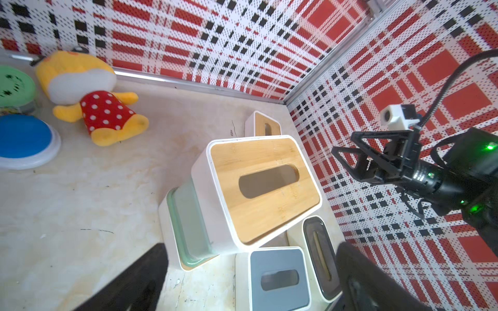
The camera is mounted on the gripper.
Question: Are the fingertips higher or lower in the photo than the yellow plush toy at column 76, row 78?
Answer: lower

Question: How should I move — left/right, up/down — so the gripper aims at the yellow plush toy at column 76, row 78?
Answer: left by 12.6 in, up by 2.3 in

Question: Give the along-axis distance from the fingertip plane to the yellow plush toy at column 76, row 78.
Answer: 11.1 in

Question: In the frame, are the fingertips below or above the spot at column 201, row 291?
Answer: above

